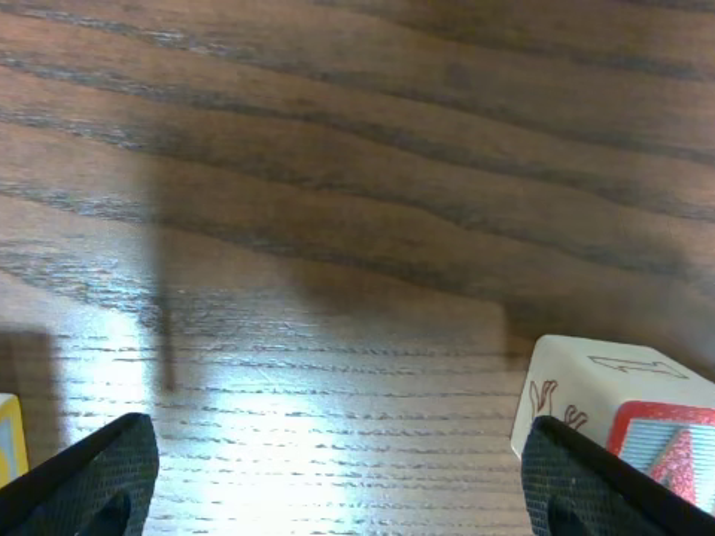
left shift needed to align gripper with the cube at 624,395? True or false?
False
